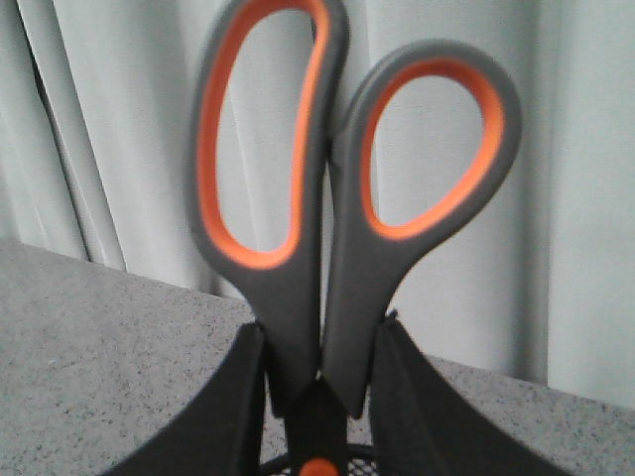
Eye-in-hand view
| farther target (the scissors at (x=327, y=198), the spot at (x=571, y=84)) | The spot at (x=571, y=84). |
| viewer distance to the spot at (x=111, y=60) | 42cm. |
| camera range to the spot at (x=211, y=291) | 50cm. |
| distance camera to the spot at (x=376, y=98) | 11cm. |
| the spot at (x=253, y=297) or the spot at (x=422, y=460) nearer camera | The spot at (x=422, y=460). |
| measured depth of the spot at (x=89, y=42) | 42cm. |
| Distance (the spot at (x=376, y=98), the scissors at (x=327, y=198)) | 3cm. |
